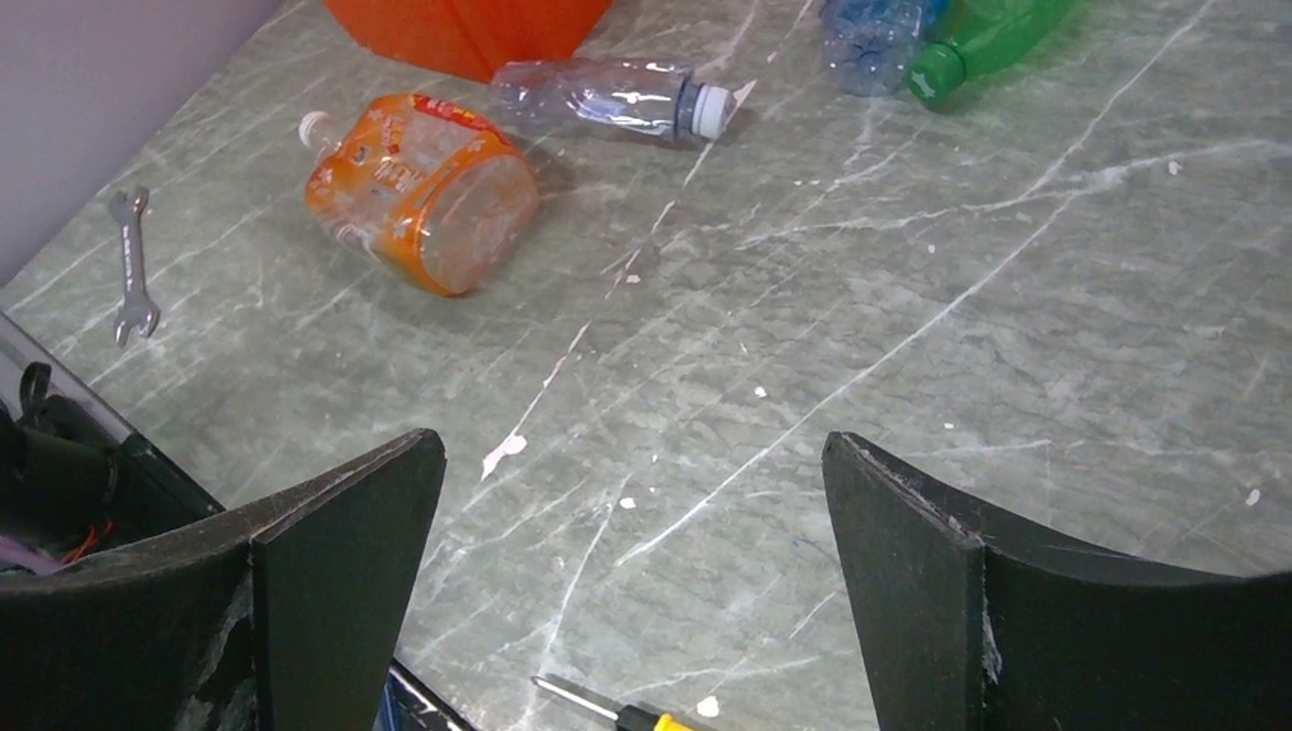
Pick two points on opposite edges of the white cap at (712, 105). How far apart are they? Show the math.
True size ≈ 3.1 cm
Endpoints: (704, 137), (718, 87)
Size in the image = sqrt((718 - 704)^2 + (137 - 87)^2) = 52 px
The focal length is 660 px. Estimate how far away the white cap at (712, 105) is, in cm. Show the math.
Distance from the camera = focal length * true size / size in the image = 660 * 3.1 / 52 = 39.3 cm
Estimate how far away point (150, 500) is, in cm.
42.2
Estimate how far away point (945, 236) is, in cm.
38.3
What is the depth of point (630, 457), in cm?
36.9
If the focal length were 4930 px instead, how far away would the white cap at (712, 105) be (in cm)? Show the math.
Distance from the camera = focal length * true size / size in the image = 4930 * 3.1 / 52 = 293.9 cm
